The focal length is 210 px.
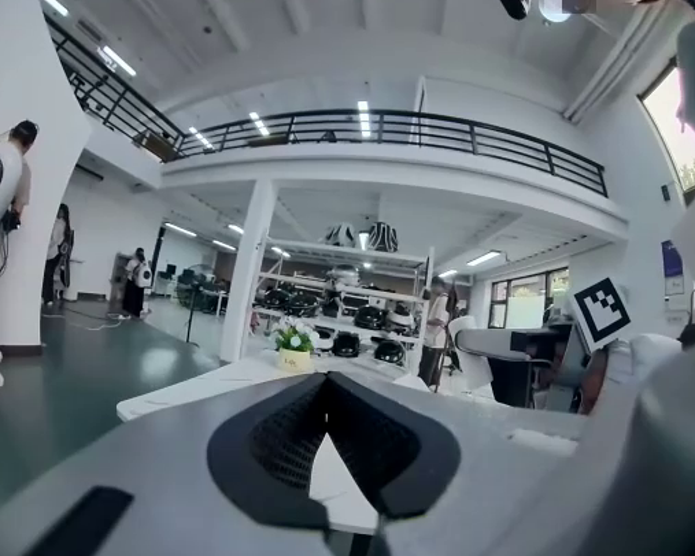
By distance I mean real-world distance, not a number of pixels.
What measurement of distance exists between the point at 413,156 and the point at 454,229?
2111 millimetres

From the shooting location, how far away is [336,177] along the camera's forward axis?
7.231 ft

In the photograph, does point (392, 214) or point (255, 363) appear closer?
point (255, 363)

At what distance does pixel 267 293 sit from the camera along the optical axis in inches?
94.53

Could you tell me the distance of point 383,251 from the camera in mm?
2239

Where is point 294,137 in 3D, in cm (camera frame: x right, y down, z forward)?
(-78.4, -214.3, 268.7)

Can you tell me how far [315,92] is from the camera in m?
4.246

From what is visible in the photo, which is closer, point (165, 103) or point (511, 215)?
point (511, 215)

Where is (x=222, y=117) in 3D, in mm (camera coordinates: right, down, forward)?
(-3944, -5206, 4869)

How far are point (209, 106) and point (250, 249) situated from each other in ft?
20.335

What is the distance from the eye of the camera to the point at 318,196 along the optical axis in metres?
3.304

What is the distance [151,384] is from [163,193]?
378.4cm

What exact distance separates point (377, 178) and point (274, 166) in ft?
4.306

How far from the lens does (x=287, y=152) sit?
7.349ft

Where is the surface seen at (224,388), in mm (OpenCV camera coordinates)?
(-329, 307, 474)

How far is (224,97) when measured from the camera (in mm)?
4127

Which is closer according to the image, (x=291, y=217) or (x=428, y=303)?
(x=428, y=303)

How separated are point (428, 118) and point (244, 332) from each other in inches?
146.44

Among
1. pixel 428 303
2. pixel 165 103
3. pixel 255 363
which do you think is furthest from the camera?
pixel 165 103

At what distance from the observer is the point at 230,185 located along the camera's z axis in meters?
2.539

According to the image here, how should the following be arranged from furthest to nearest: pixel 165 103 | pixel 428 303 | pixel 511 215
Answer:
pixel 165 103
pixel 511 215
pixel 428 303

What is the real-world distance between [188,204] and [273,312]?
3838 mm

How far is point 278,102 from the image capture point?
14.882 feet
